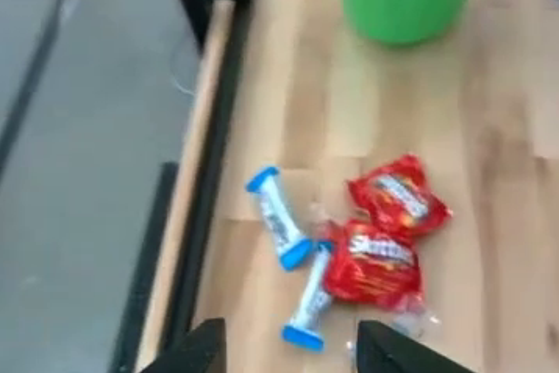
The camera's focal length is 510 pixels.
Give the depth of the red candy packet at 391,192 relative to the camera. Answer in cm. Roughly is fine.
42
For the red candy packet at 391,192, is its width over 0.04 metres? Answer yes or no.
yes
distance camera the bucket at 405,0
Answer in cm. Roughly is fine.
42
